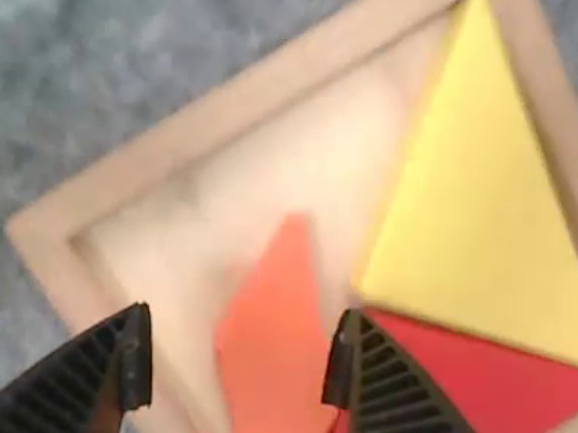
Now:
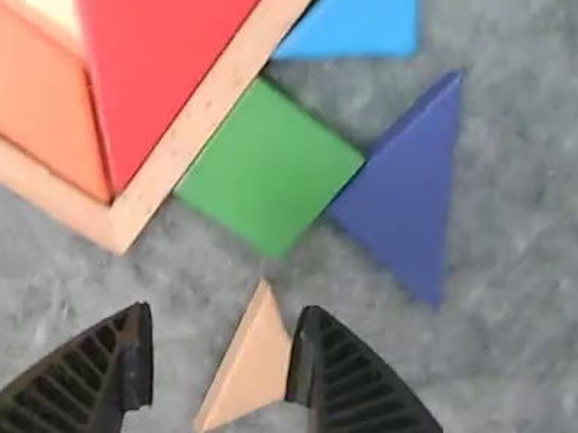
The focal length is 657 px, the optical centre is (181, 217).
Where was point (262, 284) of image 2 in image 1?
out of view
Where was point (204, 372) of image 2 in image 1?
out of view
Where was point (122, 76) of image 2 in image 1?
out of view
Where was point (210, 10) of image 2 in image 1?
out of view
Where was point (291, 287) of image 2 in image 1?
out of view
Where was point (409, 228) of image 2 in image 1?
out of view
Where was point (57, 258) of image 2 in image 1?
out of view
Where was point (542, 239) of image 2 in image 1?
out of view
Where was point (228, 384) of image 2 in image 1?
out of view
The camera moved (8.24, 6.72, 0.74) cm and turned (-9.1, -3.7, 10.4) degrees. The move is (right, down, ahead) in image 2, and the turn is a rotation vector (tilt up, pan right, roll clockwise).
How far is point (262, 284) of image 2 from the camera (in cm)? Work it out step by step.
In image 1: out of view, so can't triangulate
Estimated depth ≈ 18.9 cm
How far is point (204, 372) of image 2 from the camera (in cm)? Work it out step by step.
In image 1: out of view, so can't triangulate
Estimated depth ≈ 19.9 cm
